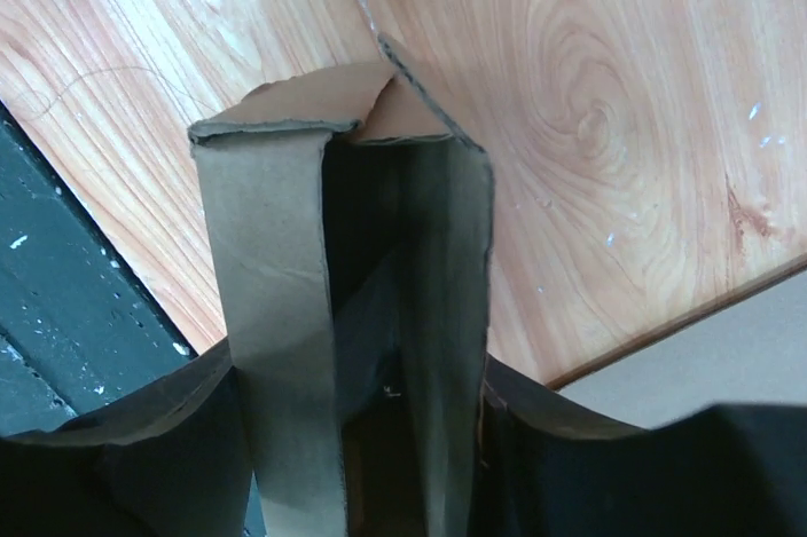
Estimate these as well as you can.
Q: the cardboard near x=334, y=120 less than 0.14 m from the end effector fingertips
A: Yes
